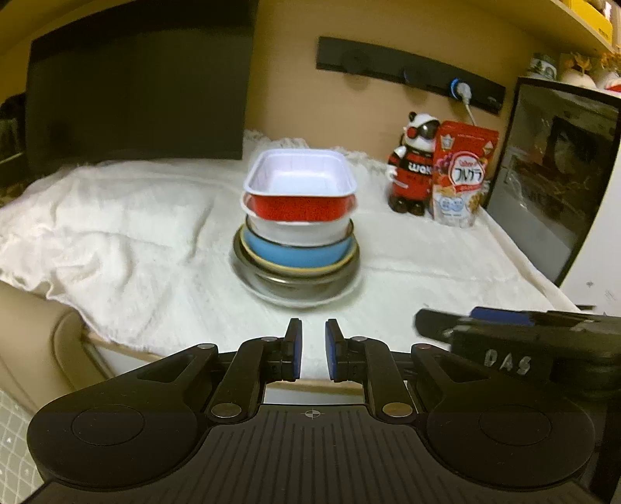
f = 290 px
Q: If you cut the photo in half but wanted to keep the part of the red cereal bag at column 462, row 178, which half would you throw away, left or right?
A) left
B) right
A: A) left
Q: If you faced the camera, which of your ears, left or right, would be farther from the dark cabinet at column 555, row 174?
A) left
B) right
A: B) right
Q: If you counted objects on each side of the photo's vertical midline, which side's count, left or right, would leave out the dark screen?
A) right
B) left
A: A) right
